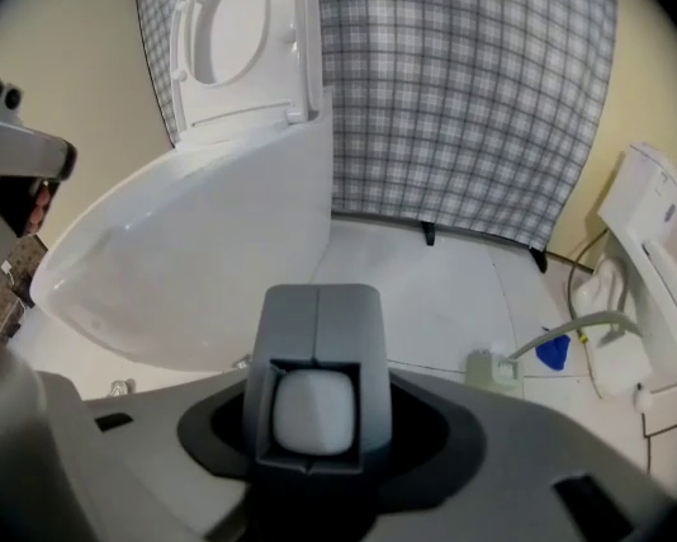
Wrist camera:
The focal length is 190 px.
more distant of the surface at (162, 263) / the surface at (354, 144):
the surface at (354, 144)
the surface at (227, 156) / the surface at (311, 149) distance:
0.200 m
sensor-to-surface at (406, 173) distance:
0.608 m
